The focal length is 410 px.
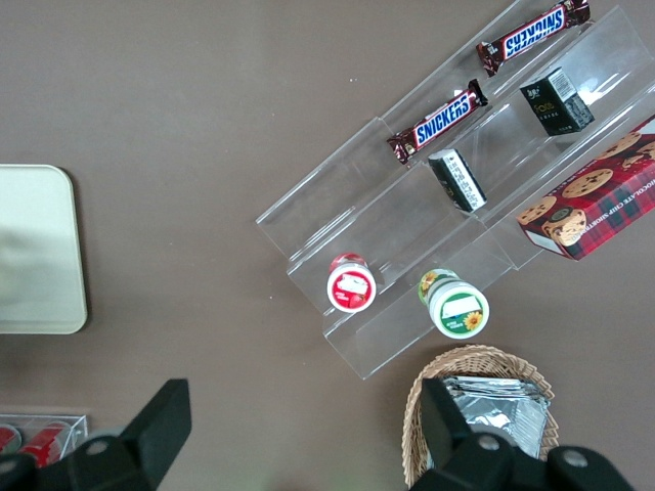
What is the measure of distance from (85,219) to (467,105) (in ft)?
1.759

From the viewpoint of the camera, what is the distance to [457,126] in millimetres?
552

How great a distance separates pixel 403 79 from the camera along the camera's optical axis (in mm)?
551

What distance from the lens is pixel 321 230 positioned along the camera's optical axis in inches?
23.17

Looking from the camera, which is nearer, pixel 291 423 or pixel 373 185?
pixel 373 185

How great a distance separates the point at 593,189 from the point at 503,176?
0.218 metres

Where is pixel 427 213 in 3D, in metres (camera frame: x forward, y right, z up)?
(0.592, 0.136, 0.043)

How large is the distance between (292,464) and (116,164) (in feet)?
1.744

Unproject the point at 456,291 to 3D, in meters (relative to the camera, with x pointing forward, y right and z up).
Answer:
(0.372, 0.113, -0.045)

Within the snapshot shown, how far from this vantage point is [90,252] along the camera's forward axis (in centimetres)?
59.0

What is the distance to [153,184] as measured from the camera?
0.571 metres

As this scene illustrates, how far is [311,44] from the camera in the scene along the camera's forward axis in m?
0.538

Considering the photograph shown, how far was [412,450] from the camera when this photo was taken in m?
0.608

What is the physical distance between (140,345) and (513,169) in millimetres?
605

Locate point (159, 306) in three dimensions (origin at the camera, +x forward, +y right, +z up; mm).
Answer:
(609, -261, -96)

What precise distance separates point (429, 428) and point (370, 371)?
428 mm

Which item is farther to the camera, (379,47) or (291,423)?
(291,423)

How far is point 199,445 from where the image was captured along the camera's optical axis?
0.655 meters

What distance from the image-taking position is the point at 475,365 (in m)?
0.611

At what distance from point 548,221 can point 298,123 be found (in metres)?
0.339

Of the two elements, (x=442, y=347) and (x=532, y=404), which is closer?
(x=532, y=404)
